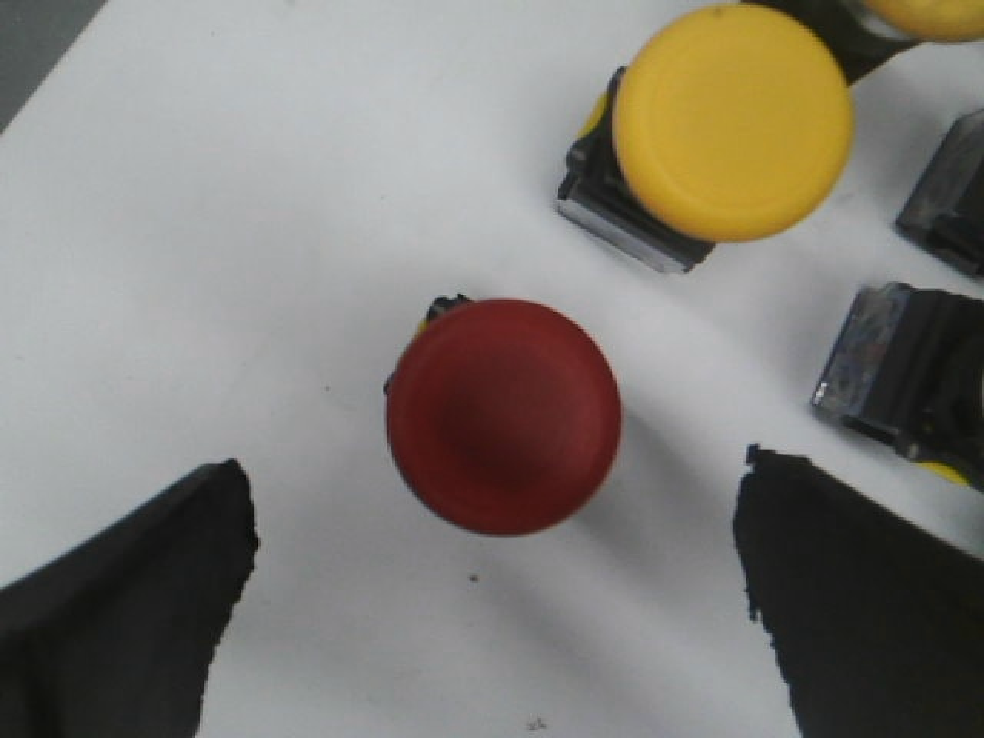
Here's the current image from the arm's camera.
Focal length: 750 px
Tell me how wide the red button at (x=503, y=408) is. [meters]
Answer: Looks like 0.037 m.
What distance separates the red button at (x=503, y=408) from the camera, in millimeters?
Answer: I'd say 120 mm.
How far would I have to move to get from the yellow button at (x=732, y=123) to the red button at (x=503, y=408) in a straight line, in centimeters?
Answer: I get 5.8 cm.
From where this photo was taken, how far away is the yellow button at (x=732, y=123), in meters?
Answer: The yellow button at (x=732, y=123) sits about 0.120 m away.
